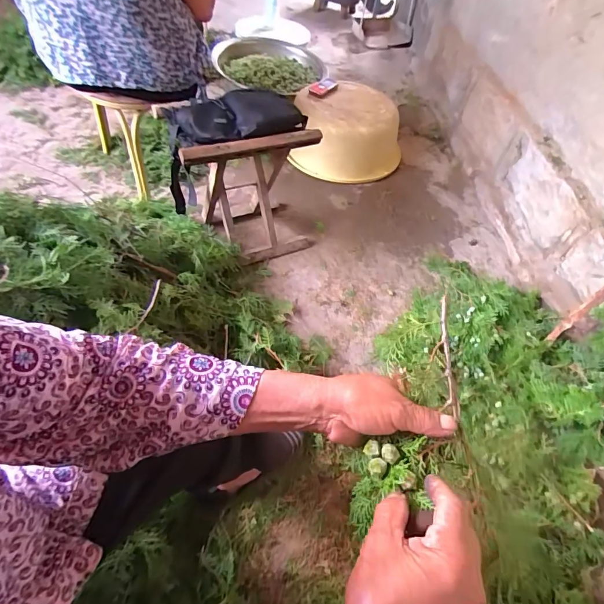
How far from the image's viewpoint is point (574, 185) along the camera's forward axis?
102.0 centimetres

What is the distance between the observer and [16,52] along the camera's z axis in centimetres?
148.6

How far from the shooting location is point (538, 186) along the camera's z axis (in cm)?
108.5

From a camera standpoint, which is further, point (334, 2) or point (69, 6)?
point (334, 2)

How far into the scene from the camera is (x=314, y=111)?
4.036 ft

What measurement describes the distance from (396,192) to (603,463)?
3.095 feet

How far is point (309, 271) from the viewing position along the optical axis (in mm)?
1056

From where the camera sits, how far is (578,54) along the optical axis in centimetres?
108.9

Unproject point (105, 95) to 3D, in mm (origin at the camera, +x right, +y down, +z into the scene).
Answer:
(-468, -492, 957)

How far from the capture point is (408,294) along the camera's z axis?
3.351 ft

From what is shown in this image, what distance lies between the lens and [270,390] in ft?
1.060

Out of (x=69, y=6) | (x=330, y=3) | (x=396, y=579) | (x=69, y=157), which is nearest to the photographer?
(x=396, y=579)

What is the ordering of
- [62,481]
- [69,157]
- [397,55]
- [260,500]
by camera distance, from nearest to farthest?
[62,481]
[260,500]
[69,157]
[397,55]

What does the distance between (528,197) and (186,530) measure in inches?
47.45

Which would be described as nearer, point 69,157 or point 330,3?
point 69,157

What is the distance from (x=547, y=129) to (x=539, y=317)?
0.572 meters

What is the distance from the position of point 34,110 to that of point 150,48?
790 millimetres

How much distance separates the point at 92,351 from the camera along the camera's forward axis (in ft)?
1.022

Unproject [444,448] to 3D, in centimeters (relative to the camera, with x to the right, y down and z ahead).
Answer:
(12.3, 12.6, 32.1)

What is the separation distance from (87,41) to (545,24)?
1.236 m

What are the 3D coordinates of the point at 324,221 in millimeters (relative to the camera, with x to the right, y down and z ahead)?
(74, -257, 1239)

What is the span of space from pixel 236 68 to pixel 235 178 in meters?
0.436

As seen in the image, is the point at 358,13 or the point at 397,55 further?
the point at 358,13
